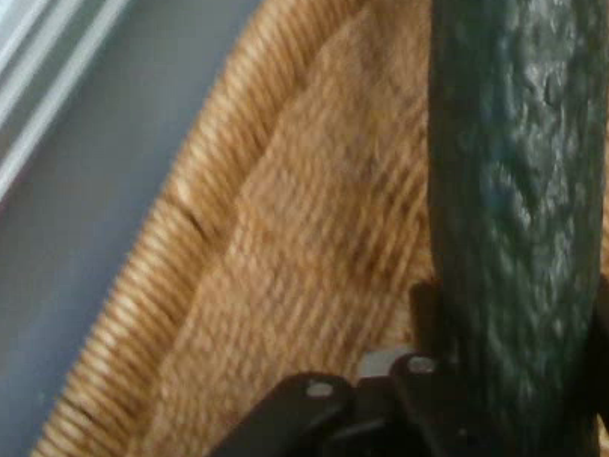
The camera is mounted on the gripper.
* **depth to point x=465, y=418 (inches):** 5
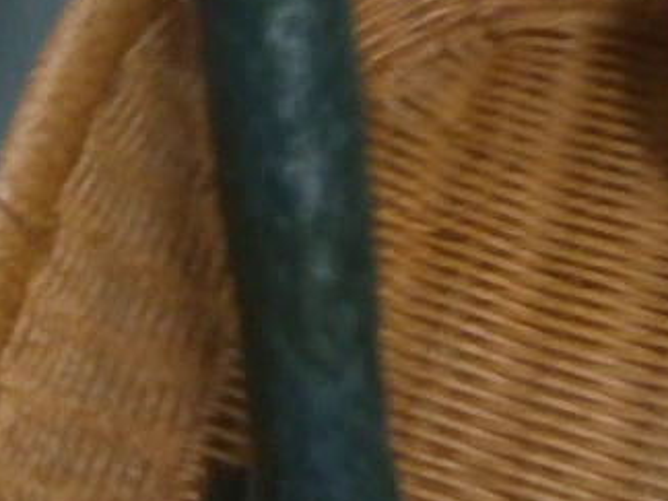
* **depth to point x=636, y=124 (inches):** 14
